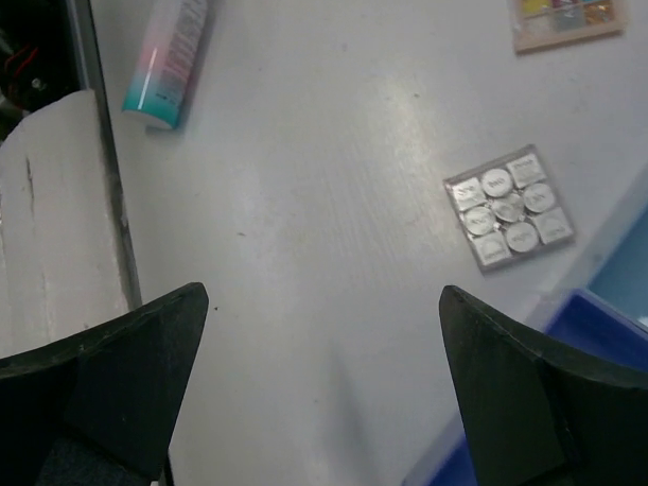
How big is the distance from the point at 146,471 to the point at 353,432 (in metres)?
0.216

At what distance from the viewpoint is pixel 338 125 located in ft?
1.104

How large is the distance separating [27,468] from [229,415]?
280 mm

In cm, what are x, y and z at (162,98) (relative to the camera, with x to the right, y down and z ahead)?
(-13.8, -12.4, 35.7)

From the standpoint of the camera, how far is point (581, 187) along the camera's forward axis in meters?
0.274

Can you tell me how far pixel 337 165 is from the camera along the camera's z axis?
33.2 centimetres

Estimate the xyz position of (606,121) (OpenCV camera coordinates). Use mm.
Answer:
(192, -83, 275)

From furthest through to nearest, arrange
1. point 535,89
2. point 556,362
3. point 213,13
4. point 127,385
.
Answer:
point 213,13
point 535,89
point 127,385
point 556,362

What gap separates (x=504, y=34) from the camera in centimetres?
30.5

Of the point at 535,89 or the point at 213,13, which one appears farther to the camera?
the point at 213,13

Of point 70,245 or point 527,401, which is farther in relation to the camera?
point 70,245

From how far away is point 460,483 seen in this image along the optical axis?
0.879ft

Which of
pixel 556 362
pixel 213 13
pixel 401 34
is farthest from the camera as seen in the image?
pixel 213 13

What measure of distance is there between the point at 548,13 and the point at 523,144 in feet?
0.324

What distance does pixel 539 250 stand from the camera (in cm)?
27.4

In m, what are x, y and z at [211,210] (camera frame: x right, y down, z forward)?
(-0.097, -0.028, 0.363)

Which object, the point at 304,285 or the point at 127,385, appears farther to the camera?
the point at 304,285

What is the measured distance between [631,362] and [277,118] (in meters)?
0.310

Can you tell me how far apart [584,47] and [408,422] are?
0.292 metres

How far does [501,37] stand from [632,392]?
1.049 feet

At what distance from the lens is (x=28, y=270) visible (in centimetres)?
41.9

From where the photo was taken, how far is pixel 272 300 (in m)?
0.333

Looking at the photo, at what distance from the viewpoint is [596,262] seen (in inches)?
10.34
